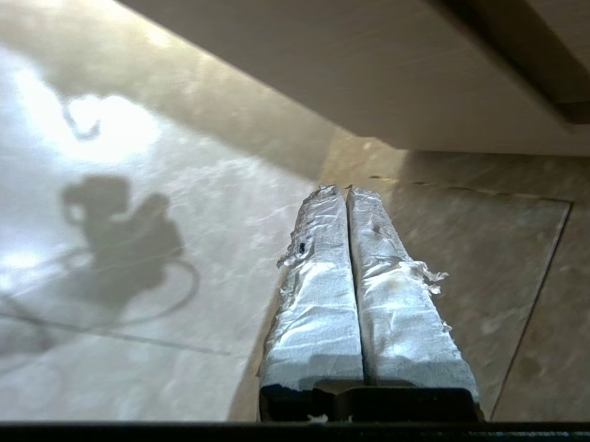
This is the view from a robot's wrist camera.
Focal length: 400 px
### Please identify which of point (467, 219) and point (114, 283) is nearest the camera. Answer in a sentence.
It's point (467, 219).

### How far into the scene is point (503, 145), counting from the camera? Tell me briefly.
363 millimeters, roughly.

### If I drew a straight line from point (503, 145) to point (187, 183), how long would it be? Answer in a sentence.
It's about 433 millimeters.

### How far away does point (187, 183) sit from the point where this was shot? Answer in a sentence.
That's 603 millimeters.

### Determine the distance from point (88, 304) to point (114, 283). Tell me briefly.
44 millimeters

### Depth-wise, point (29, 37) or point (88, 304): which comes first? Answer in a sentence.
I'd say point (29, 37).

